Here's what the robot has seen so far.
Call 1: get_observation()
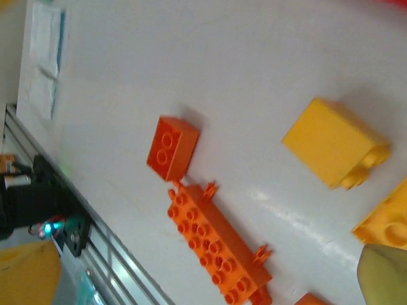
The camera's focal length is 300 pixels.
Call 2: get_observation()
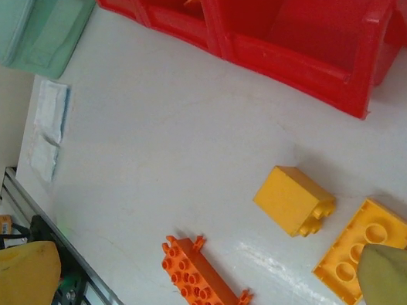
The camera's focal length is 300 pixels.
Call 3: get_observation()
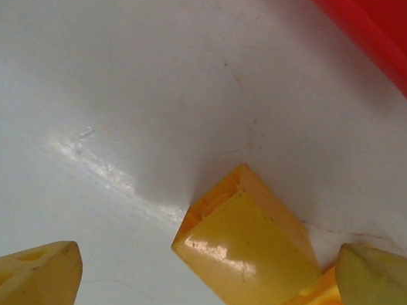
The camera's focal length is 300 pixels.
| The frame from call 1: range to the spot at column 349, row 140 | 147 millimeters. |
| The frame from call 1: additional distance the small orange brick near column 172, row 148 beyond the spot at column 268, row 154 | 41 millimeters. |
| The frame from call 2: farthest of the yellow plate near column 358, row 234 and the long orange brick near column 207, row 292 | The long orange brick. |
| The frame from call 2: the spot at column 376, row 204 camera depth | 184 millimeters. |
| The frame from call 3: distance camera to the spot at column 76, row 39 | 119 millimeters. |
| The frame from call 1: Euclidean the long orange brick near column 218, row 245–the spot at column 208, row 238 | 12 millimeters. |
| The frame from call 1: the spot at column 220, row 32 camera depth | 239 millimeters. |
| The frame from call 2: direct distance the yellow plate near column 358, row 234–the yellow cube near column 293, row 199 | 45 millimeters. |
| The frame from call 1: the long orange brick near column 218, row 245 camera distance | 222 millimeters. |
